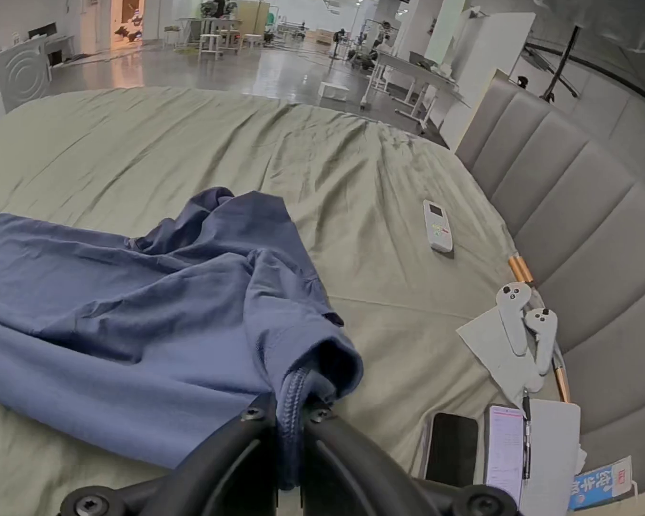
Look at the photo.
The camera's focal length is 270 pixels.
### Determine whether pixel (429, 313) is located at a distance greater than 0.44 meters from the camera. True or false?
False.

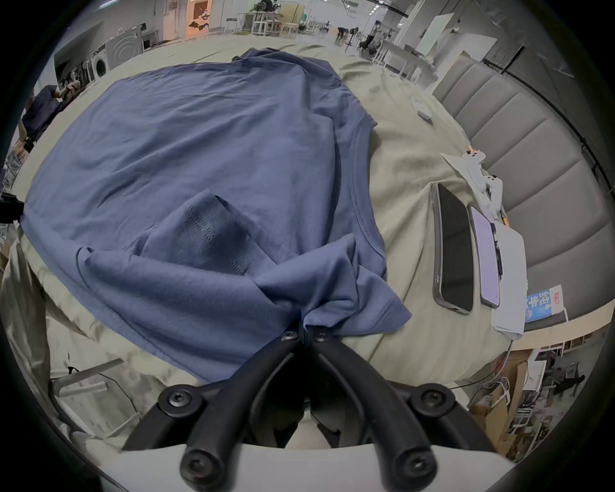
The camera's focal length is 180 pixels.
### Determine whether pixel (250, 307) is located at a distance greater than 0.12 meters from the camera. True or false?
False.

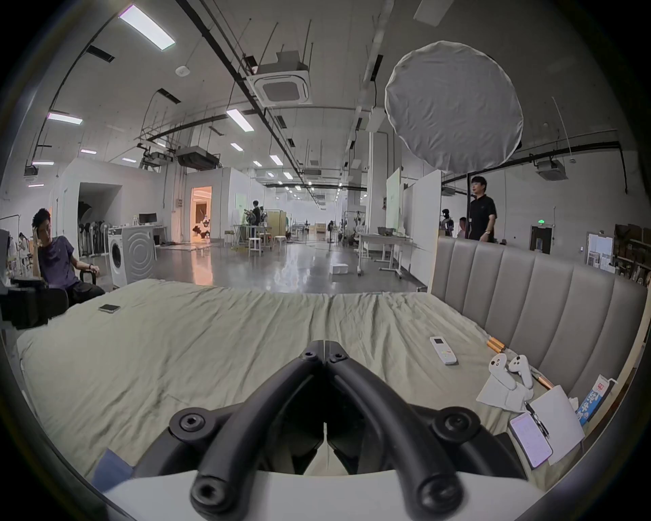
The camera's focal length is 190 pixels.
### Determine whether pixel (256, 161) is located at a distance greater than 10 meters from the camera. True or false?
False.

